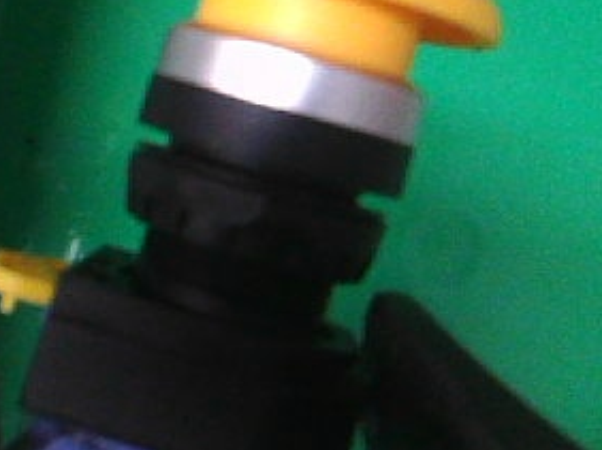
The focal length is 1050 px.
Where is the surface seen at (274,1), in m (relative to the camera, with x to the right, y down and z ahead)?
(-0.002, -0.022, 0.102)

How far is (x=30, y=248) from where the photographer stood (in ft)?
0.721

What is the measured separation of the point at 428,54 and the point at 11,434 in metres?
0.172

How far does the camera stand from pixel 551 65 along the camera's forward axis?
9.77 inches

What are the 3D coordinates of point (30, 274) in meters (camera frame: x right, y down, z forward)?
(-0.031, 0.006, 0.121)

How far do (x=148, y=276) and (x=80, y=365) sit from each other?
0.040ft

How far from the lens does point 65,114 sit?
0.728 feet

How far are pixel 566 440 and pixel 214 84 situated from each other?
4.4cm

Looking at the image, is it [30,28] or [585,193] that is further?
[585,193]

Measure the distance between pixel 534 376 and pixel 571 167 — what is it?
0.047 m

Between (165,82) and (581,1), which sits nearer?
(165,82)

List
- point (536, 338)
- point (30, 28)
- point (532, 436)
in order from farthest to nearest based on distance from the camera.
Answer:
point (536, 338) → point (30, 28) → point (532, 436)

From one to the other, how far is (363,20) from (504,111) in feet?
0.486

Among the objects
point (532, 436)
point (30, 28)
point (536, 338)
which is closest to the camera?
point (532, 436)

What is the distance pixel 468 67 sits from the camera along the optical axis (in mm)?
243

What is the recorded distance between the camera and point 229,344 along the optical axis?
0.327 feet

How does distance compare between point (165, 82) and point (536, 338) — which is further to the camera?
point (536, 338)

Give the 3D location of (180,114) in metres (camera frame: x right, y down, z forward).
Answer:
(-0.012, -0.011, 0.105)

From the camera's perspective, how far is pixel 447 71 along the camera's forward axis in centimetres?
24.2

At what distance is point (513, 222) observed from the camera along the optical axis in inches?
9.68

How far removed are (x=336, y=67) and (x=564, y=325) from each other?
6.34 inches

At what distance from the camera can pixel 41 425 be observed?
0.088 meters

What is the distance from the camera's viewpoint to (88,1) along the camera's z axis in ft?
0.732
